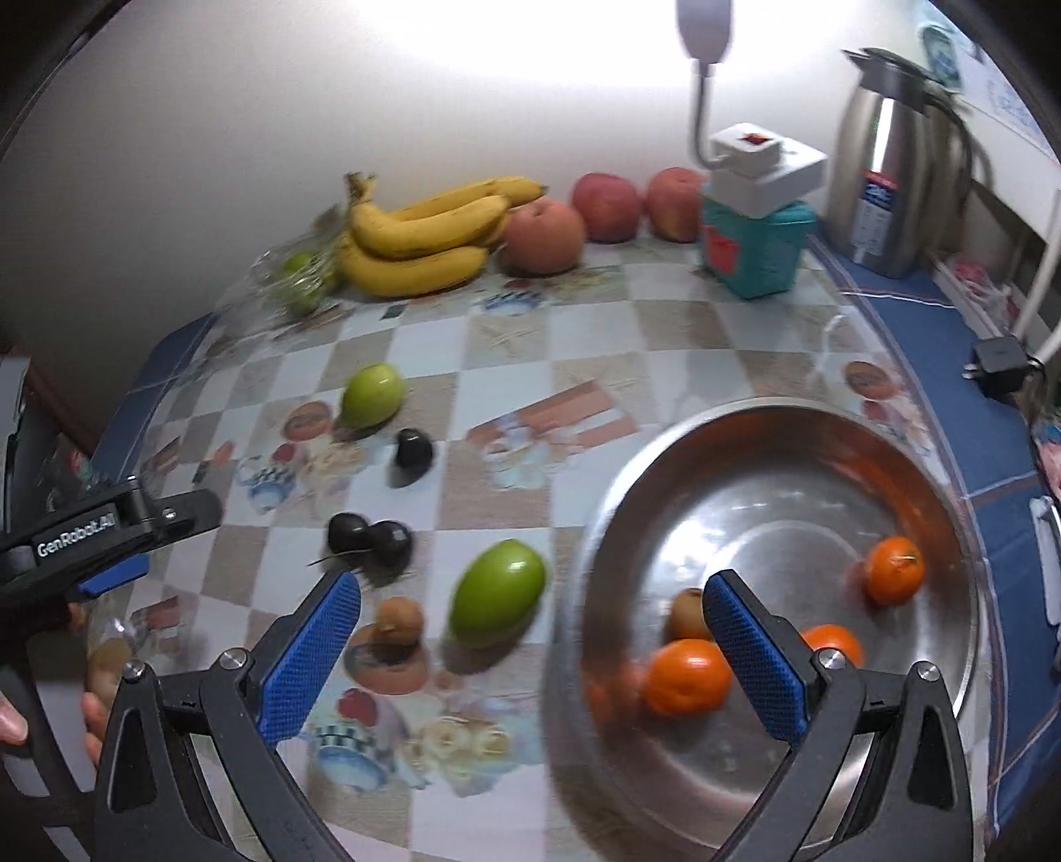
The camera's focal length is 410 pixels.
1. I'm trying to figure out if the teal box or the steel bowl is closer to the camera. Which?
The steel bowl
2. Let's figure out how wide the green fruit at (498, 601) is. Use centimetres. Roughly is fine. Don't use digits.
Four centimetres
3. Which is more close to camera, the small brown fruit at (687, 614) or the single plum?
The small brown fruit
4. the depth at the green fruit at (498, 601), in centimetres? Roughly is fine. Don't use digits.
Seventeen centimetres
